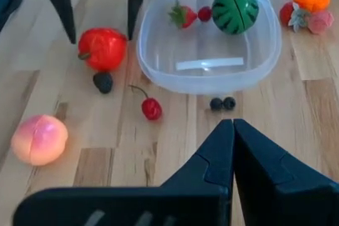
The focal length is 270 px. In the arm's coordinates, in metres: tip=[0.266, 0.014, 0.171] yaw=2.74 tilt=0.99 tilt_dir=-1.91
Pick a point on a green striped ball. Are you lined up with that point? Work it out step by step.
Green striped ball: pixel (235, 8)
Where the gripper would land if it went straight down: (237, 217)
Gap right in the picture ~ 0.010 m
Gap up in the picture ~ 0.225 m
Picture right, in the arm's axes = (cos(yaw), sin(yaw)) = (cos(2.74), sin(2.74)) = (-0.920, 0.391)
Picture up, in the arm's axes = (-sin(yaw), cos(yaw)) = (-0.391, -0.920)
Move = gap right * picture right + gap up * picture up = 0.010 * (-0.920, 0.391) + 0.225 * (-0.391, -0.920) = (-0.097, -0.203) m
Target = tip + move = (0.266, 0.014) + (-0.097, -0.203) = (0.169, -0.189) m
Distance to move = sqrt((-0.097)**2 + (-0.203)**2) = 0.225 m
Lined up (within 0.02 m)? 0.225 >= 0.02, so no
